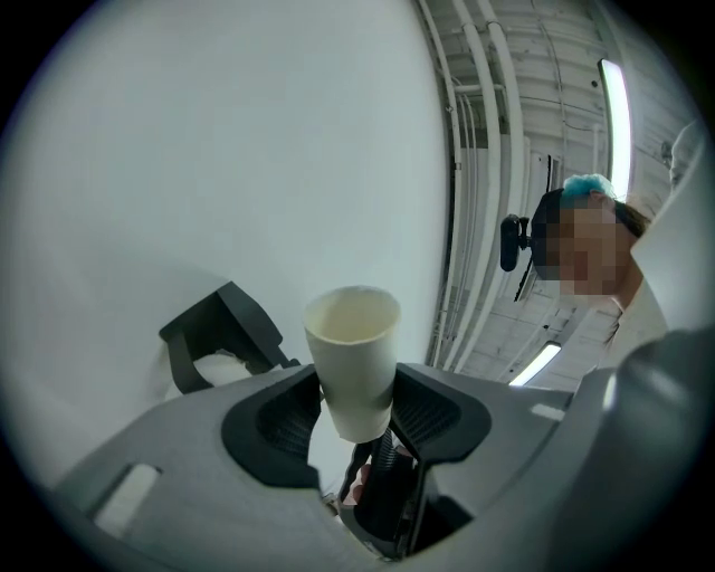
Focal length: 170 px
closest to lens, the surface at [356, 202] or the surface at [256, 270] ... surface at [256, 270]
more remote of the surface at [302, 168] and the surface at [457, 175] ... surface at [457, 175]
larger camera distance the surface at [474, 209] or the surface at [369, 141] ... surface at [474, 209]
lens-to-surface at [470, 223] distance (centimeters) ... 127.2
